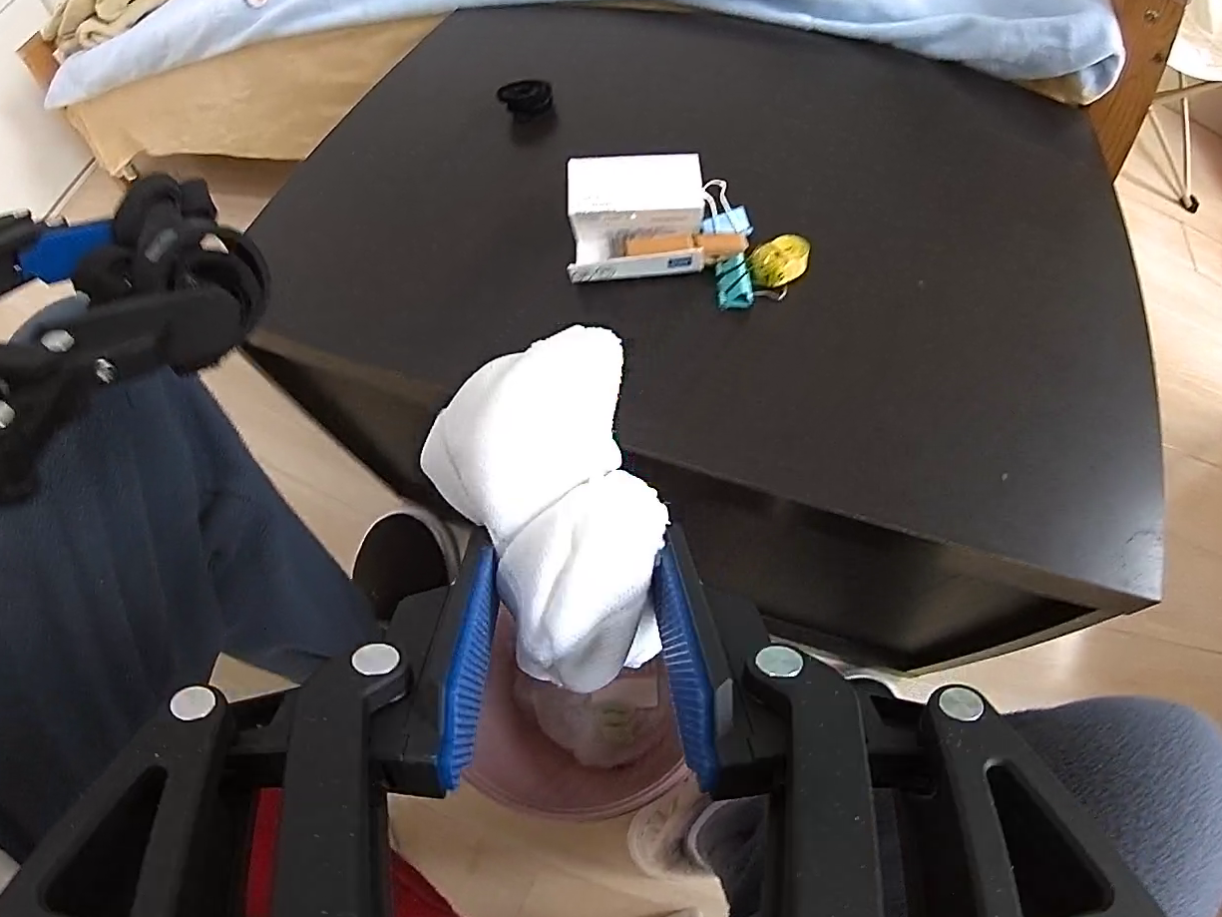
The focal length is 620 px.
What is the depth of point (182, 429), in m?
0.261
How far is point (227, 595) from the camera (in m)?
0.277
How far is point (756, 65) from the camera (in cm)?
39.0
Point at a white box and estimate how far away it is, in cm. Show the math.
Position in the image: (618, 200)
Edges: (569, 219), (701, 216)
Apparent size = √((701 - 569)² + (219 - 216)²) = 132 px
True size ≈ 6.4 cm
Distance from the camera = focal length × true size / apparent size = 620 × 6.4 / 132 = 30.1 cm
